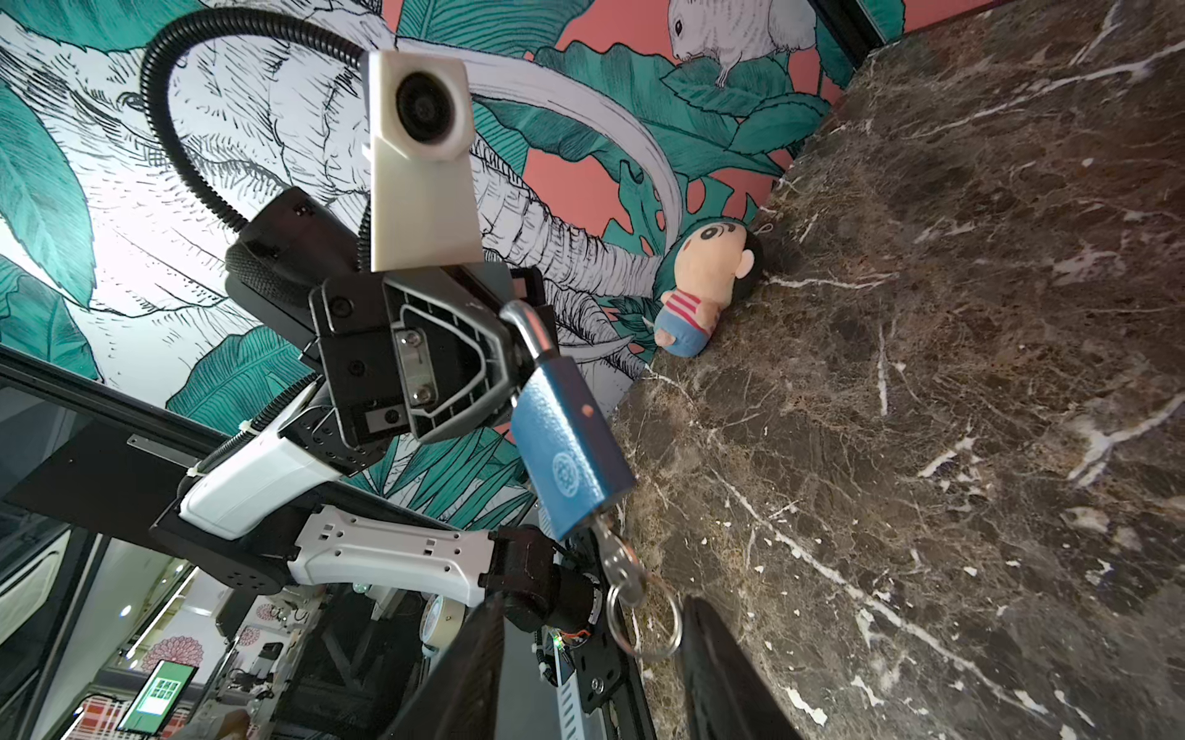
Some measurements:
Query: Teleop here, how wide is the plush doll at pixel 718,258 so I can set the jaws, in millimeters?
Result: Best guess: 88 mm.
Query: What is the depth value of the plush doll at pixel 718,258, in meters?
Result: Approximately 0.509 m.
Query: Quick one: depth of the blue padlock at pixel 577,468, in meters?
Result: I'd estimate 0.094 m.
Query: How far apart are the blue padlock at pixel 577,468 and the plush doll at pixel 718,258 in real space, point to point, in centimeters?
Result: It's about 47.4 cm.
